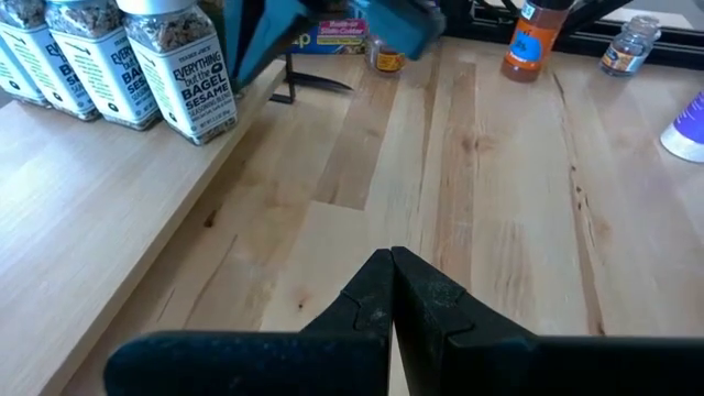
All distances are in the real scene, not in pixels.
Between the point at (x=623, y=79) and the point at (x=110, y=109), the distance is 0.54 m.
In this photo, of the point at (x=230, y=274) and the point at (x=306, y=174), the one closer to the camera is the point at (x=230, y=274).
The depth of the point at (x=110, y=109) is 0.26 m.
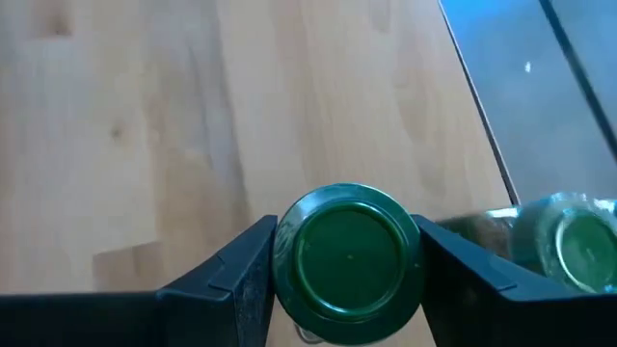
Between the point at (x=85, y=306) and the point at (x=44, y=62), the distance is 0.30 m.
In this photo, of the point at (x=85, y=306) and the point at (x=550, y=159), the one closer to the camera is the point at (x=85, y=306).
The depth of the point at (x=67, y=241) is 0.22 m.
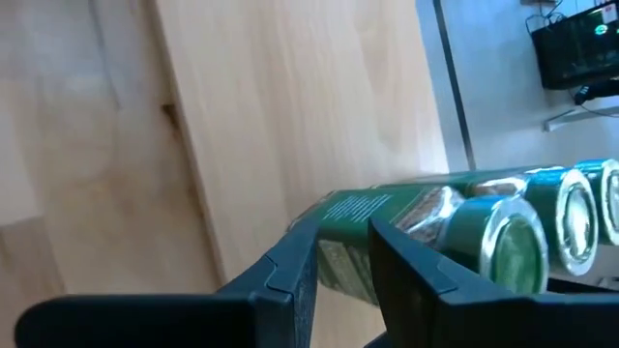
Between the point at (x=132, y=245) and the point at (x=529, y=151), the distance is 2.69 m.
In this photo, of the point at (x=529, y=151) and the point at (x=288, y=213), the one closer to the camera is the point at (x=288, y=213).
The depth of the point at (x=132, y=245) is 0.17 m.
